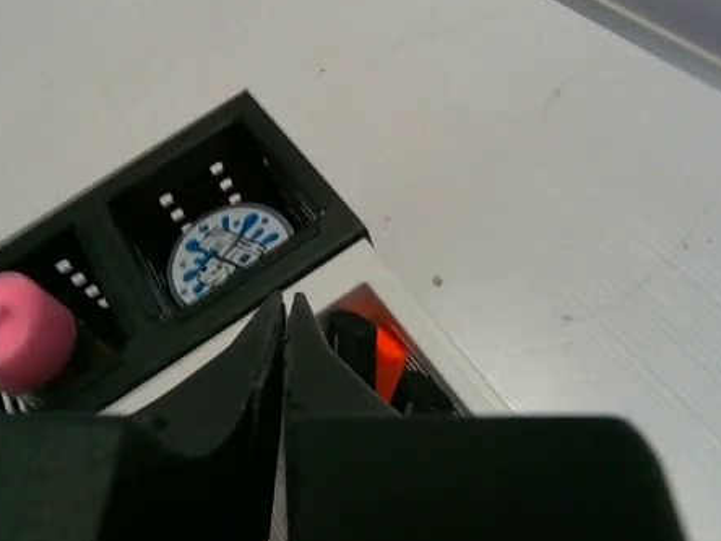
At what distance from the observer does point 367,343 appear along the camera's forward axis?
226mm

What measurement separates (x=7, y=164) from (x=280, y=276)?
1.261 ft

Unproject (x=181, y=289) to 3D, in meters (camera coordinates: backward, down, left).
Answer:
(-0.290, 0.009, 0.083)

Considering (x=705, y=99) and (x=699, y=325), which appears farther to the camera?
(x=705, y=99)

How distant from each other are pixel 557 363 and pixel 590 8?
288 mm

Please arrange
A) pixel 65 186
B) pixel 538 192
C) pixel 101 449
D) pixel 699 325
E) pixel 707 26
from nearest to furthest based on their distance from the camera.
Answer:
pixel 101 449
pixel 699 325
pixel 538 192
pixel 707 26
pixel 65 186

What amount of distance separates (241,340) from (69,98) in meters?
0.51

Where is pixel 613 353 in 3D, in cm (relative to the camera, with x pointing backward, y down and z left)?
(-33.8, 4.2, -12.9)

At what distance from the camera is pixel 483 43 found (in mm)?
470

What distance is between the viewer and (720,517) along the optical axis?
0.963 ft

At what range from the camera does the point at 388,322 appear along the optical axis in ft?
0.77

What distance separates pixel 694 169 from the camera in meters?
0.38

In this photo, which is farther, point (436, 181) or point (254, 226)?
point (436, 181)

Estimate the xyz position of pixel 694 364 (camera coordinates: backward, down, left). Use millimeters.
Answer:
(-328, 46, -164)

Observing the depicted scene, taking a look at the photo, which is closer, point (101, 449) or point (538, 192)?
point (101, 449)

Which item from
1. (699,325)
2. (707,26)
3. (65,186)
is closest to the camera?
(699,325)

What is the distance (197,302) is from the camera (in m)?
0.24

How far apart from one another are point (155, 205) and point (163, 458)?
0.27 metres

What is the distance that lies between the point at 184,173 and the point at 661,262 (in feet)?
0.85

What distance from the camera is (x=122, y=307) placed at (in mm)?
251

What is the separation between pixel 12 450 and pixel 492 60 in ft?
1.54

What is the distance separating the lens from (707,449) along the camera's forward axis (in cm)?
30.8

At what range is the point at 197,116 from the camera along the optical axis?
0.49 meters
